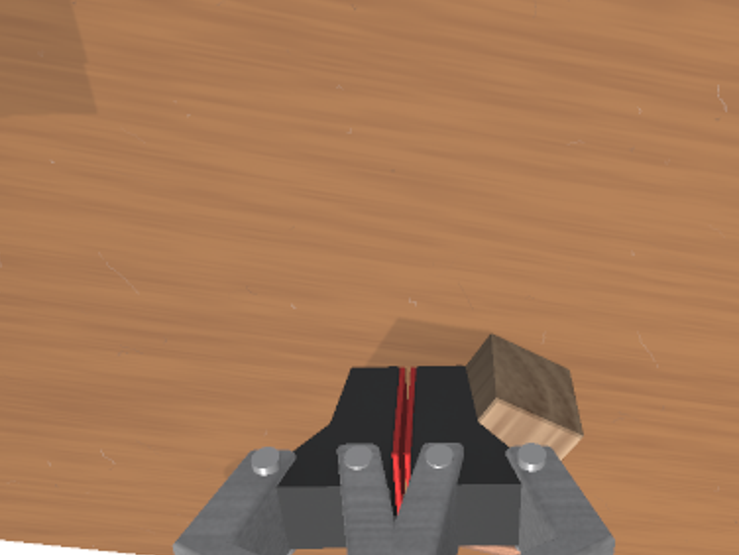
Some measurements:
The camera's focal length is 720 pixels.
Prompt: camera distance: the cube at 523,396 less than the surface at 91,494? Reply YES or NO.
Response: YES.

Prompt: camera distance: the surface at 107,406 less than the surface at 380,81? Reply YES or NO.
Response: NO.

Prompt: What's the distance from my viewpoint to the surface at 309,113 in centimeters?
Response: 22.0 cm.

Prompt: How far is the surface at 578,160 from where the picture was taken in centimeters?
Response: 21.9 cm.

Prompt: Could you estimate how far the surface at 559,258 is from the camera in centimeters?
Response: 24.0 cm.

Prompt: I'd like the distance from the camera to the surface at 215,187. Give it in centimeters.
Response: 23.8 cm.

Prompt: Quick check: how far is the surface at 578,160 from the cube at 523,396 in centimeters?
Response: 8.1 cm.

